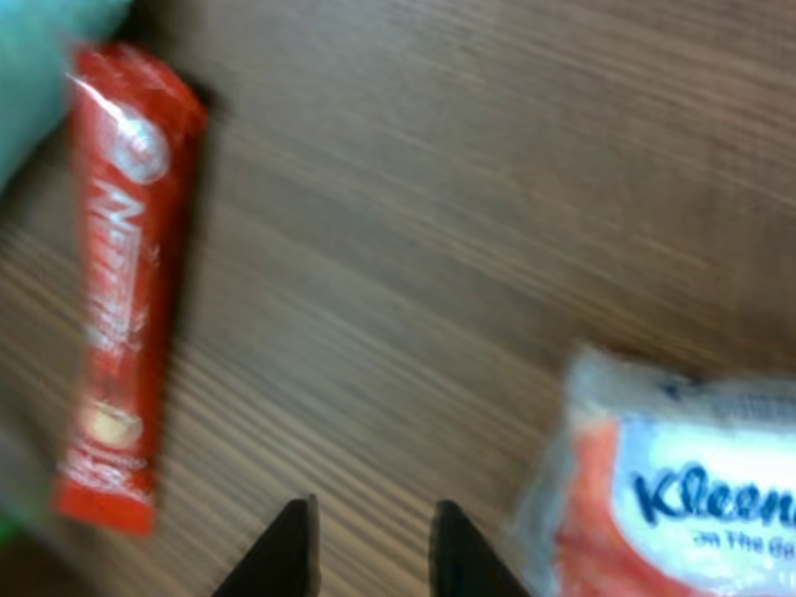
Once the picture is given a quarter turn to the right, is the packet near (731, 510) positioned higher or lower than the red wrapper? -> Lower.
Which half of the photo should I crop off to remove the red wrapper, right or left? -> Left.
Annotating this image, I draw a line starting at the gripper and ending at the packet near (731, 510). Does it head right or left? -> Right.
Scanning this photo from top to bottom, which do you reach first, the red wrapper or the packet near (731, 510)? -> The red wrapper.
